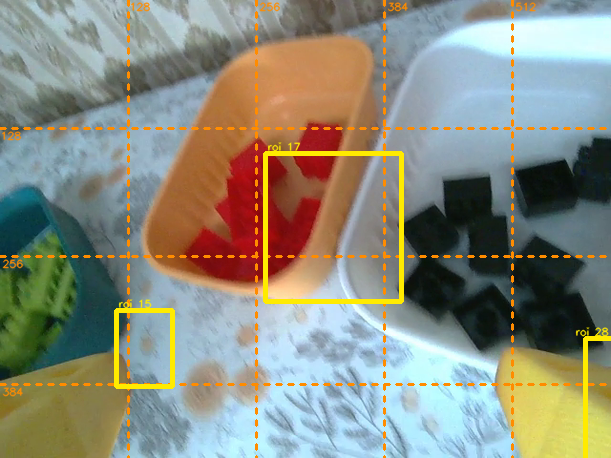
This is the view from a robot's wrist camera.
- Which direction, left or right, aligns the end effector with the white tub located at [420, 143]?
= right
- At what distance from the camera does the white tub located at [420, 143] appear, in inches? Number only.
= 12.4
